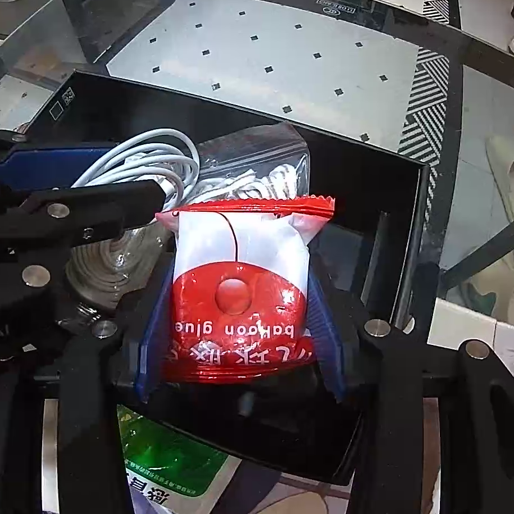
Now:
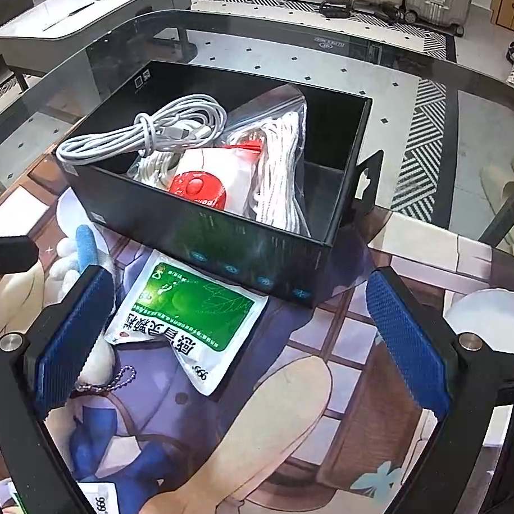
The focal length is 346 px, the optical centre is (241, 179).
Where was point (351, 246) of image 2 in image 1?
hidden
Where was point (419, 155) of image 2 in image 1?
[422, 119]
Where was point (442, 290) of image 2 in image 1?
hidden
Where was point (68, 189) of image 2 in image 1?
out of view
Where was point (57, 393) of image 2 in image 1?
on the gripper
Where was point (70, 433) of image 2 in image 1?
out of view
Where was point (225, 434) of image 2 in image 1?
out of view
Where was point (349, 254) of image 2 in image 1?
hidden
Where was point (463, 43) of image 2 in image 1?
out of view
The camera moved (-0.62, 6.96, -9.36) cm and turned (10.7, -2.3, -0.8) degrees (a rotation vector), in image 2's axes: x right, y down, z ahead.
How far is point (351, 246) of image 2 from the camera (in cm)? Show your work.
Same point in image 1: hidden, so can't triangulate
Depth by eye ≈ 22.2 cm
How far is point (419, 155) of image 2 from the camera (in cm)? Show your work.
Same point in image 1: (422, 119)
Lens distortion: too large to triangulate
Depth by eye ≈ 86.2 cm
